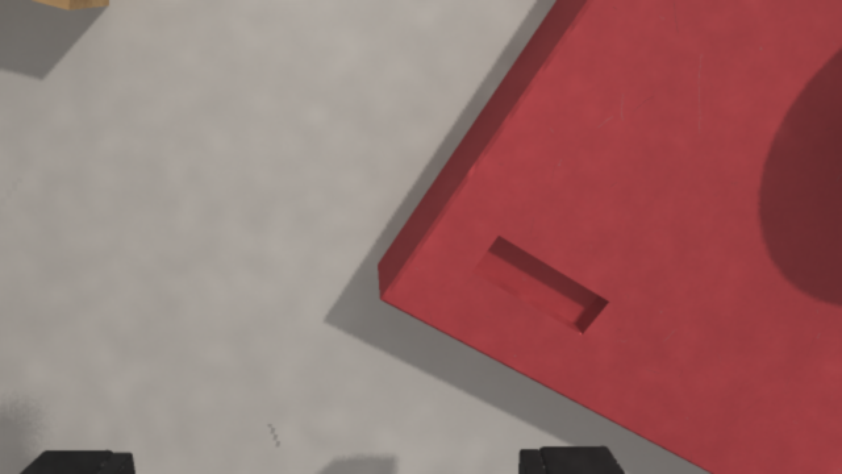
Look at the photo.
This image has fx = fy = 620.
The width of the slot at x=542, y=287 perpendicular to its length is 6 millimeters.
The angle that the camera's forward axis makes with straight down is 23°.
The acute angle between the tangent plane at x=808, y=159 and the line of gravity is 90°.
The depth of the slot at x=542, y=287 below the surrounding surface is 3 millimeters.
